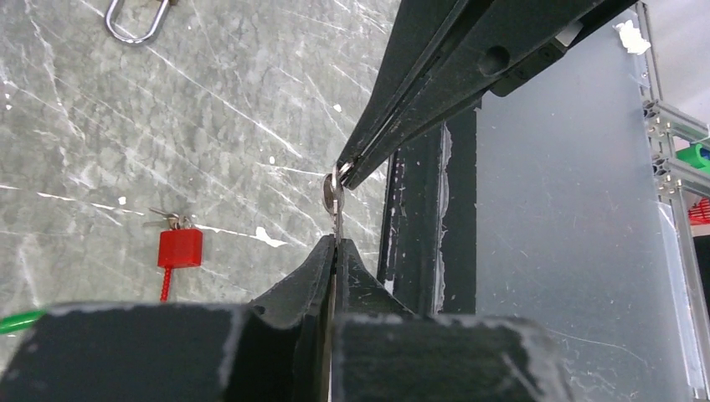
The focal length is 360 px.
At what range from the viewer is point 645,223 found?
589mm

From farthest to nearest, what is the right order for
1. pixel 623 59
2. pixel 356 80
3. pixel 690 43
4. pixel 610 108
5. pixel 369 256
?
pixel 690 43, pixel 623 59, pixel 610 108, pixel 356 80, pixel 369 256

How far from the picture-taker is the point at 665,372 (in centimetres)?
51.1

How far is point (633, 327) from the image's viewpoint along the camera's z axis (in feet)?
1.68

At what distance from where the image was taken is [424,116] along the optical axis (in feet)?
0.43

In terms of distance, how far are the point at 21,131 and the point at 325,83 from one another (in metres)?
0.29

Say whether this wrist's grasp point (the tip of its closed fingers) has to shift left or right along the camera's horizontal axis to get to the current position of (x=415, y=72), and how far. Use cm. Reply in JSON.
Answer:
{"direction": "right", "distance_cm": 2.7}

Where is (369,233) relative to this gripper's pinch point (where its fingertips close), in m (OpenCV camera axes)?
(0.023, 0.016, 0.254)

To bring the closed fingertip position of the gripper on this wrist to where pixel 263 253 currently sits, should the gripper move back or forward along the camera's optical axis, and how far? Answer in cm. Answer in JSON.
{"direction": "forward", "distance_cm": 20.6}

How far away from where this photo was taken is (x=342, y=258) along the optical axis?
0.11 metres

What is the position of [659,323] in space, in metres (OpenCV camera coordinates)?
(0.457, 0.180, 0.535)

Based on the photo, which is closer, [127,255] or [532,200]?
[127,255]

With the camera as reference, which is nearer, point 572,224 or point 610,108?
point 572,224

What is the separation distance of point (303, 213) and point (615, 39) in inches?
29.44

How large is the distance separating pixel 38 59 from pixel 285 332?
42.8 centimetres

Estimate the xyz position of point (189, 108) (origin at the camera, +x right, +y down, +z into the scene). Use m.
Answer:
(-0.168, -0.097, 0.367)

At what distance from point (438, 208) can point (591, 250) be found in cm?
26.3

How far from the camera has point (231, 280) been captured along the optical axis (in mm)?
338

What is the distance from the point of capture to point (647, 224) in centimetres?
59.1

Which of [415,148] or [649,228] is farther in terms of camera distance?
[649,228]

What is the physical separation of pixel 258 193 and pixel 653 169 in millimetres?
691

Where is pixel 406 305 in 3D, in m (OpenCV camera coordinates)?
(0.057, 0.111, 0.395)

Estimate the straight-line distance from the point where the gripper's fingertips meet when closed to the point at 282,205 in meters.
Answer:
0.24

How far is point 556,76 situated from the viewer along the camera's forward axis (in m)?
0.60

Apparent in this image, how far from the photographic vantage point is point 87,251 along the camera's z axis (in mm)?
302

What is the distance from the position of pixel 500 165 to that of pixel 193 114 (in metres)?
0.39

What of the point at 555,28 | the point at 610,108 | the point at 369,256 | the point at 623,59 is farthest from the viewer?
the point at 623,59
